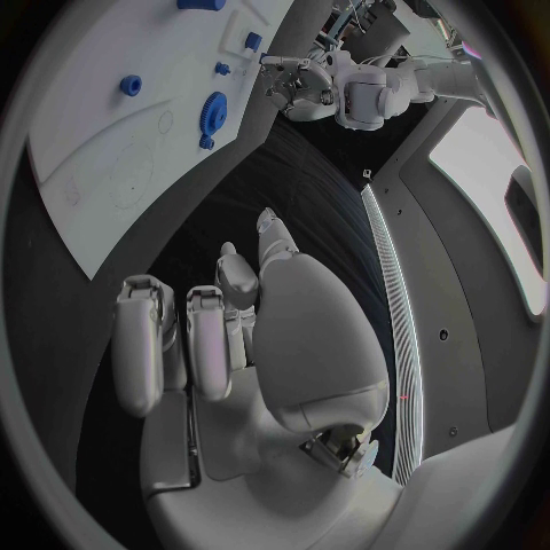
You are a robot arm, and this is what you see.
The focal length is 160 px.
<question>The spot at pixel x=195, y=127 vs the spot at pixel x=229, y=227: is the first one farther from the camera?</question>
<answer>No.</answer>
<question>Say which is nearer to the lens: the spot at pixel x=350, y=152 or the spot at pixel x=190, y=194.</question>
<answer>The spot at pixel x=190, y=194, I think.</answer>
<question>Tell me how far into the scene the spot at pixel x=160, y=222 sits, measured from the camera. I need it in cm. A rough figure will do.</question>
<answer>23 cm.</answer>
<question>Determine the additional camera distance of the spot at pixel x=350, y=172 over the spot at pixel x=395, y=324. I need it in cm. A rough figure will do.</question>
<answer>The spot at pixel x=350, y=172 is farther by 127 cm.</answer>
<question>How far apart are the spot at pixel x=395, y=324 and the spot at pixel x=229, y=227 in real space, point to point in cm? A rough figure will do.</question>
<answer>Looks like 155 cm.</answer>
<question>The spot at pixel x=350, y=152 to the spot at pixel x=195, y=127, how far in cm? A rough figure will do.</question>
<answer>Roughly 304 cm in a straight line.</answer>
